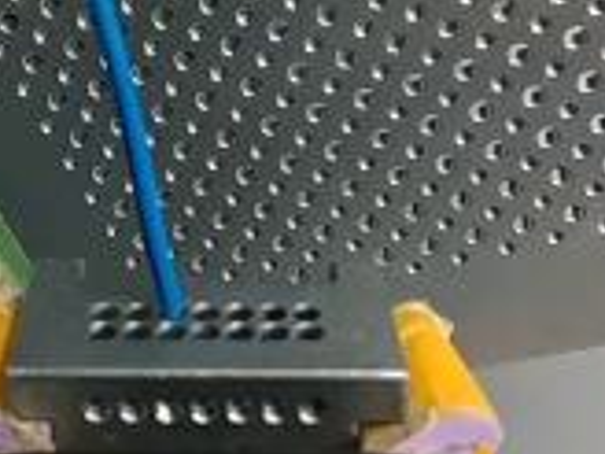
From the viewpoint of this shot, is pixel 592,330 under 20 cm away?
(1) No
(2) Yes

(1) No

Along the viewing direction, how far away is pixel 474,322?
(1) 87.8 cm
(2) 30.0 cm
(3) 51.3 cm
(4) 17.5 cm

(3) 51.3 cm

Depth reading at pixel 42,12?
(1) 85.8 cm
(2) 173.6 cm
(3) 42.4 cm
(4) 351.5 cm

(3) 42.4 cm

